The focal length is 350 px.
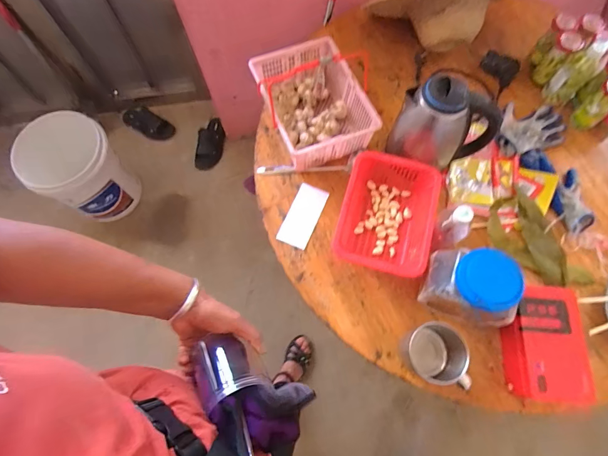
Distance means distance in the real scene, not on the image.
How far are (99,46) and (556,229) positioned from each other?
171.5 cm

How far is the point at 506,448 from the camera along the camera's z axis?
117.0 centimetres

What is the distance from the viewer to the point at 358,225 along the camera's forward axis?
0.80 m

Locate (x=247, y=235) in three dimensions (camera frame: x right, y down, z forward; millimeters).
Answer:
(-242, 30, 1487)

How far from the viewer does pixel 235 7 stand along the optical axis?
0.98 meters

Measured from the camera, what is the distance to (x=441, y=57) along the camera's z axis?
96.0 cm

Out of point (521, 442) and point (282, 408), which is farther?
point (521, 442)

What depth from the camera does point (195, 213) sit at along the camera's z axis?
1.54m

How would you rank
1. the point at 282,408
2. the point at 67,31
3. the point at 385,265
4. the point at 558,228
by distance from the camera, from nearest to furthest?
1. the point at 282,408
2. the point at 385,265
3. the point at 558,228
4. the point at 67,31

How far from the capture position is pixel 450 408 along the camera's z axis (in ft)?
4.04

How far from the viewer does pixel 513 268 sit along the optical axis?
1.932 ft

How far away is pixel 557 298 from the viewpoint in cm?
66.2

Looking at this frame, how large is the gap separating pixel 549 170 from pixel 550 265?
22.4cm

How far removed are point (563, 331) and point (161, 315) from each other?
692 mm

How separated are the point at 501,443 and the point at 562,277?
29.98 inches

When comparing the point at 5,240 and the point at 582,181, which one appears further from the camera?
the point at 582,181

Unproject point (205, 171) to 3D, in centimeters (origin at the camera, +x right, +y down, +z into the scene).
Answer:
(-44.3, -25.3, 156.7)

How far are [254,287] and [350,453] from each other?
0.70 m

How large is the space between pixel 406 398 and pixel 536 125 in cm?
96.8

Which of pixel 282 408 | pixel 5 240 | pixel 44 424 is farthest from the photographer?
pixel 282 408

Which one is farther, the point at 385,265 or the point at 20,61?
the point at 20,61

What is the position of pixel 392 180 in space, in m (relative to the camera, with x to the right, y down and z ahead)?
(0.207, -0.111, 0.824)

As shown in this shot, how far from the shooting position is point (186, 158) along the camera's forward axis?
1599 millimetres
